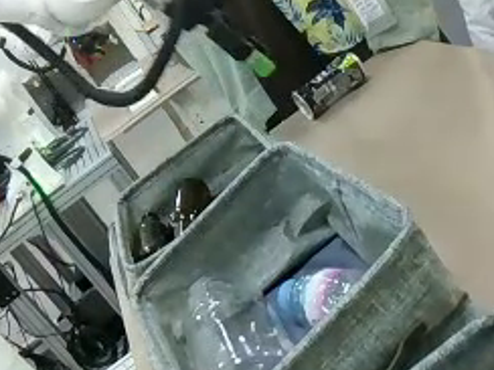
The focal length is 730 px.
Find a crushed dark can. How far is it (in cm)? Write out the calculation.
Pixel: (326, 87)
Edges: (300, 108), (359, 64)
Apparent span = √((359 − 300)² + (108 − 64)²) = 74 px
Actual span ≈ 11.1 cm
Distance = focal length × actual span ÷ apparent span = 730 × 11.1 ÷ 74 = 109.5 cm
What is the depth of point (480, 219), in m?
0.645
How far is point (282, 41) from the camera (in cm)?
128.0
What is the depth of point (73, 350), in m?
2.454
